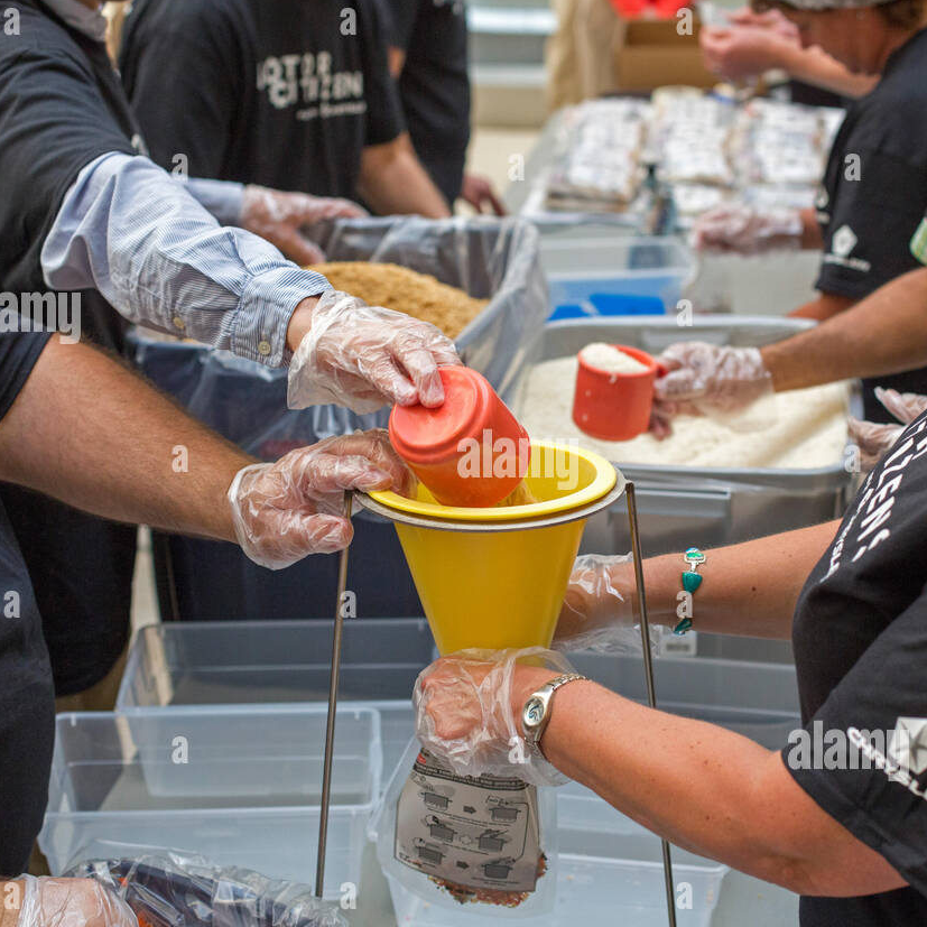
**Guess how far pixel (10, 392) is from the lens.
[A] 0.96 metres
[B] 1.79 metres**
B

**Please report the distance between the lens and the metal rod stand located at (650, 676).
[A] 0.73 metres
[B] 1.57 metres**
B

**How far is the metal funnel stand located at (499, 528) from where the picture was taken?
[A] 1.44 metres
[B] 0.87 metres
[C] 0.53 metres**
A

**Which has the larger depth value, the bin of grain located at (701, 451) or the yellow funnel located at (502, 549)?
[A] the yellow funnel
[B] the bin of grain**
B

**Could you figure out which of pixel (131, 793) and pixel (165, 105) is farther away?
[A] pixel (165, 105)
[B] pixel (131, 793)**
A

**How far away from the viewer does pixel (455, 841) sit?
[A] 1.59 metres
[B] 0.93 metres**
A

